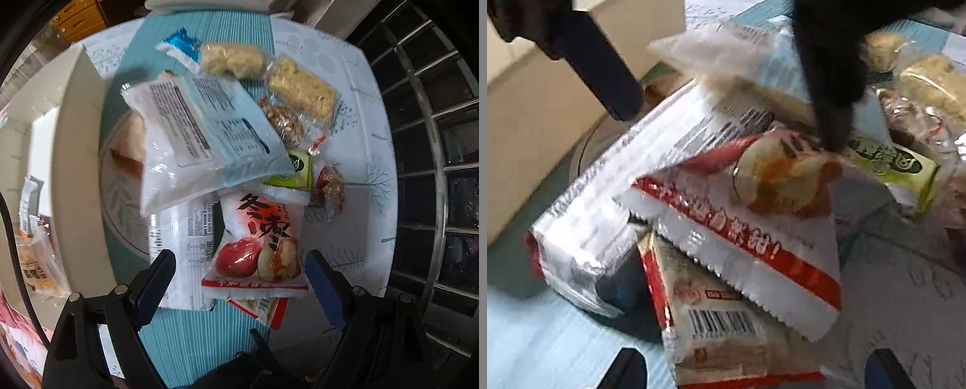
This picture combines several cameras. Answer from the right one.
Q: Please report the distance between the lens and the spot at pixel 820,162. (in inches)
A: 6.1
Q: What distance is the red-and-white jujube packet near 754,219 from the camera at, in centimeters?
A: 14.9
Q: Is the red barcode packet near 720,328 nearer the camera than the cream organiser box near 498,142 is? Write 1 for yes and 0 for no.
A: 1
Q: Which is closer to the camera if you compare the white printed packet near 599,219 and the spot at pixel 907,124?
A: white printed packet near 599,219
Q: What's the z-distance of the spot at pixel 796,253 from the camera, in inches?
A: 5.6
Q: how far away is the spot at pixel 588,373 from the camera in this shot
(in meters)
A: 0.173
